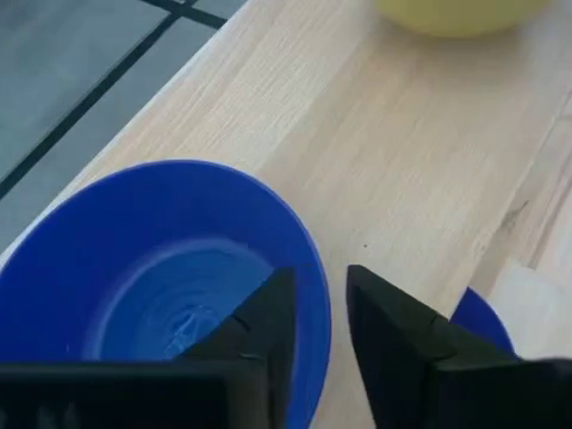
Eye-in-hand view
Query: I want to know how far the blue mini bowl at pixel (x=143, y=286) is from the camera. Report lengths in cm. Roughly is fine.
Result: 16 centimeters
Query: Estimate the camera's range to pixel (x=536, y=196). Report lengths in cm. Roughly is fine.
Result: 32 centimeters
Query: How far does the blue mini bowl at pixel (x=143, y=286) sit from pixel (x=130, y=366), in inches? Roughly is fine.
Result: 5 inches
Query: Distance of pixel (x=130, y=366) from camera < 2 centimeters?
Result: no
